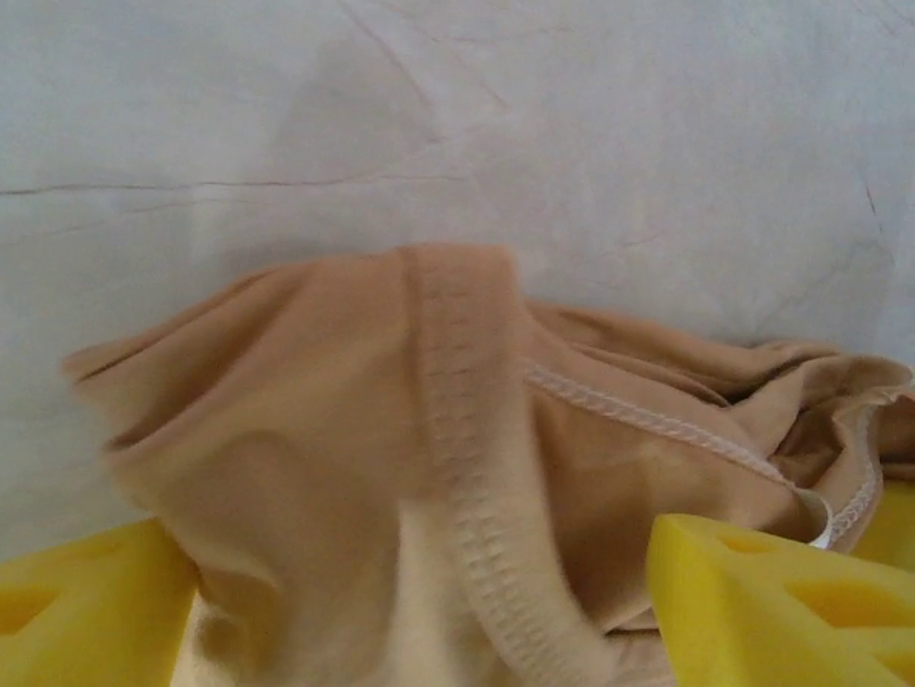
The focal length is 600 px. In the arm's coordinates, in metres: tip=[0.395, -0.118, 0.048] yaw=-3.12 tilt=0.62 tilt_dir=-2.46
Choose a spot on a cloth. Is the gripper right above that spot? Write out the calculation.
Cloth: at (304, 460)
Where the gripper would land: (349, 491)
Offset right in the image ≈ -0.018 m
Offset up in the image ≈ 0.017 m
Image right, in the arm's axes = (cos(yaw), sin(yaw)) = (cos(-3.12), sin(-3.12)) = (-1.000, -0.022)
Image up, in the arm's axes = (-sin(yaw), cos(yaw)) = (0.022, -1.000)
Move = offset right × image right + offset up × image up = -0.018 × (-1.000, -0.022) + 0.017 × (0.022, -1.000) = (0.018, -0.017) m
Goal = tip + move = (0.395, -0.118) + (0.018, -0.017) = (0.413, -0.135) m
Length of the move = √(0.018² + (-0.017)²) = 0.025 m
Lined up (within 0.02 m)? 0.025 ≥ 0.02, so no
